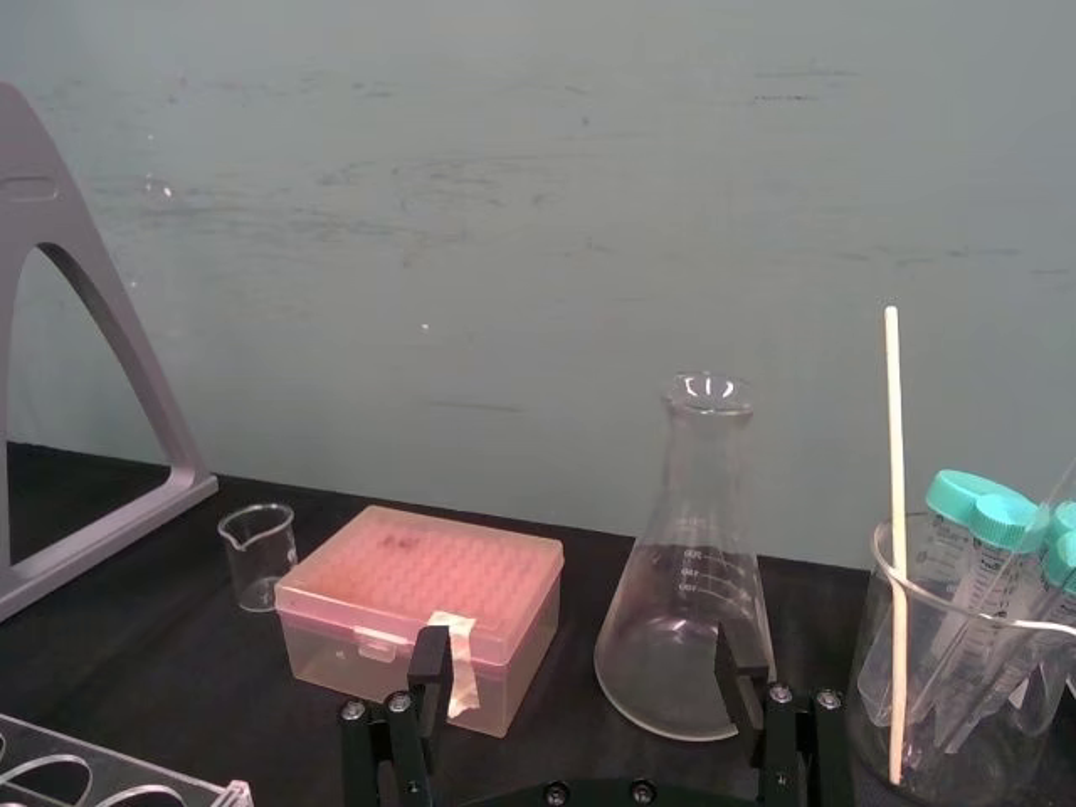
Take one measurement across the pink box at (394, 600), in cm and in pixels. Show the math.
True size ≈ 12.7 cm
Edge pixels: (291, 571), (548, 645)
Size in the image = sqrt((548 - 291)^2 + (645 - 571)^2) = 267 px
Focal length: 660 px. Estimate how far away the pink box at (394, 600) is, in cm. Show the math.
Distance from the camera = focal length * true size / size in the image = 660 * 12.7 / 267 = 31.4 cm
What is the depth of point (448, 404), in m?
0.745
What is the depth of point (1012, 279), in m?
0.542
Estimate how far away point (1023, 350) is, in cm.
55.9
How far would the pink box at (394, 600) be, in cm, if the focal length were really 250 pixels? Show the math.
Distance from the camera = focal length * true size / size in the image = 250 * 12.7 / 267 = 11.9 cm
